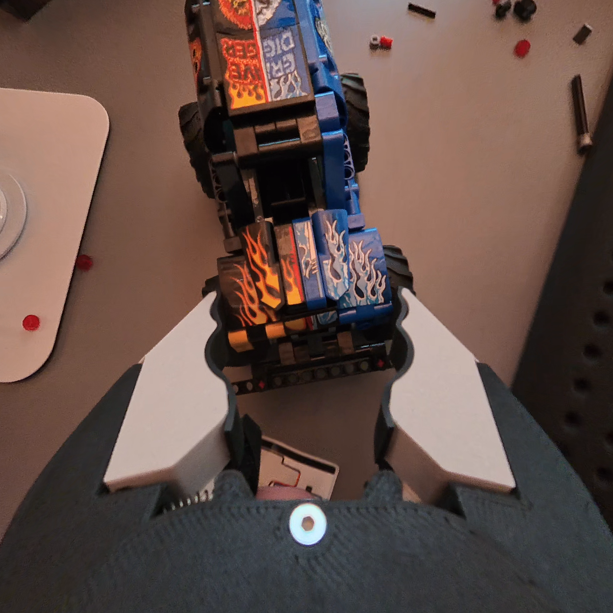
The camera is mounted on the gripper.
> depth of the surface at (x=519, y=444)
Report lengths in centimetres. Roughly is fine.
6 centimetres or so.
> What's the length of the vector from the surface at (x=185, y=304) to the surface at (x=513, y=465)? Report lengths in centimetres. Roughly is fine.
20 centimetres or so.
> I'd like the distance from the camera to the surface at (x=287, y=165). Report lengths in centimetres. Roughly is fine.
The surface at (x=287, y=165) sits about 13 centimetres away.
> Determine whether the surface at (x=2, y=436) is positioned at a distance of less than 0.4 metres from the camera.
Yes
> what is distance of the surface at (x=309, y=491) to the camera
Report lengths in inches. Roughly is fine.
Approximately 7 inches.
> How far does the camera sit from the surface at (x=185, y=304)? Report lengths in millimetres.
The depth is 211 millimetres.
